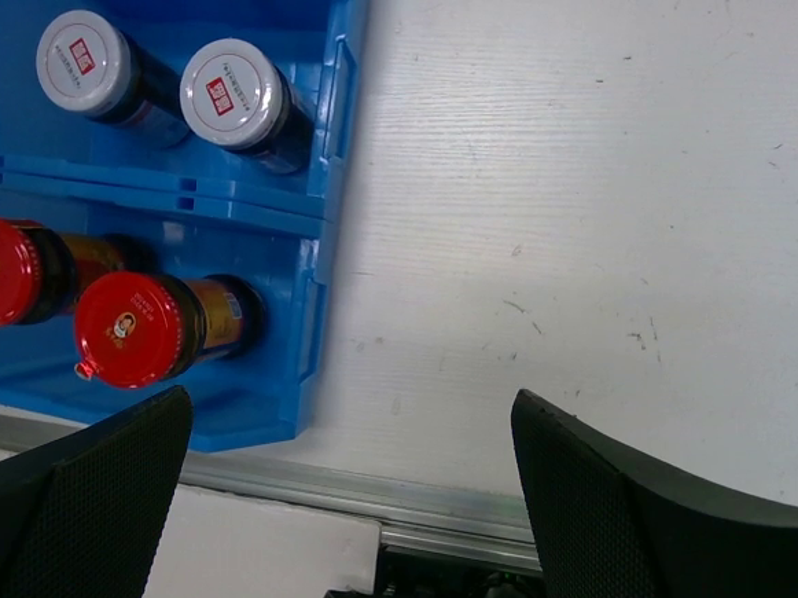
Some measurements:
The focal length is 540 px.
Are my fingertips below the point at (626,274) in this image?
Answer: yes
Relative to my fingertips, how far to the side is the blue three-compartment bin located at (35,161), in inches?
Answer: 8.0 inches to the left
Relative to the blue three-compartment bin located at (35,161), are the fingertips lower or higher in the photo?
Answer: lower
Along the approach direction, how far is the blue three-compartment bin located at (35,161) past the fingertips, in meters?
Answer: 0.210 meters
